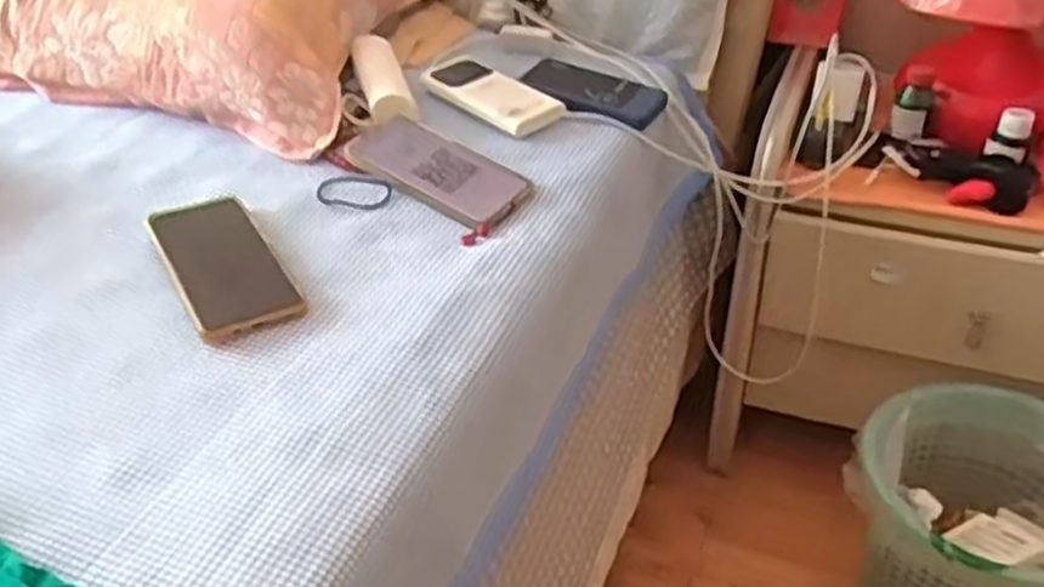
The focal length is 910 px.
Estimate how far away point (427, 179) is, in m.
0.804
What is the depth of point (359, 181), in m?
0.789
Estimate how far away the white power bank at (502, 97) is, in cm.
90.3
